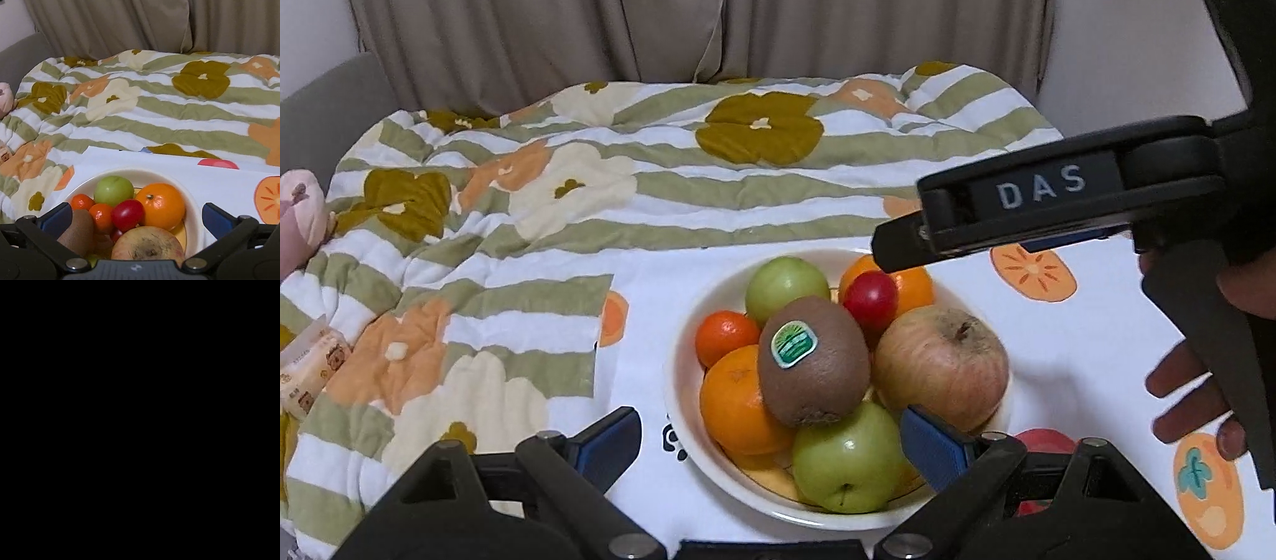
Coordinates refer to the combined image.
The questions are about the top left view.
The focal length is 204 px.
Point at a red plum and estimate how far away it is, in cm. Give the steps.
Pixel: (127, 215)
Endpoints: (112, 223), (143, 206)
Span in pixels = √((143 − 112)² + (223 − 206)²) = 35 px
Actual span ≈ 3.7 cm
Distance from the camera = focal length × actual span ÷ span in pixels = 204 × 3.7 ÷ 35 = 21.6 cm
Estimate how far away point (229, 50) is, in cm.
100.8
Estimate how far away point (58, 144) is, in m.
0.784
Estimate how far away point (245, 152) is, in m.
0.507
